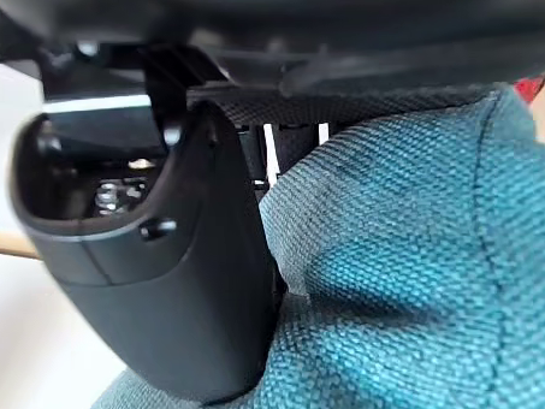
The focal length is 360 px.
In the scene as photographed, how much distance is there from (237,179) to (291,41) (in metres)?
0.024

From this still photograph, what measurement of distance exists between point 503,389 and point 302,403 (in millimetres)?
31

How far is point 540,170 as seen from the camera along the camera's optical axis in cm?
5.9

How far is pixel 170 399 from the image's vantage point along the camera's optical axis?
0.074m

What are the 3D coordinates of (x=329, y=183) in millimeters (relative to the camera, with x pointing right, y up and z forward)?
(12, 5, 78)

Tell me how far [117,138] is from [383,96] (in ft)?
0.147

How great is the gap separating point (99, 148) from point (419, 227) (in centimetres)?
5.3

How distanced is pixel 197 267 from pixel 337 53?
36 mm

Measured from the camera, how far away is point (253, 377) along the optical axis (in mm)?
68

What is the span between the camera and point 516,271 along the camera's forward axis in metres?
0.053

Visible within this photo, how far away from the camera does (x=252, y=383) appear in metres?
0.068

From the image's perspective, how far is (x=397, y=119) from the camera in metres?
0.074

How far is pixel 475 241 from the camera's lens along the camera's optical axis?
0.057 m

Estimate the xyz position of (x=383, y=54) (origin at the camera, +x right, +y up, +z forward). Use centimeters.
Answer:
(1.5, 2.0, 4.8)

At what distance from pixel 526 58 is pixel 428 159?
0.91 inches

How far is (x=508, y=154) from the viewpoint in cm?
6.1

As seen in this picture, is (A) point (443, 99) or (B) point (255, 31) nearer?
(B) point (255, 31)

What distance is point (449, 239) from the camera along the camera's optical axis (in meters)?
0.059

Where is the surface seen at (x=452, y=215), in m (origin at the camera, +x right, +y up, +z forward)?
(0.031, -0.002, 0.060)
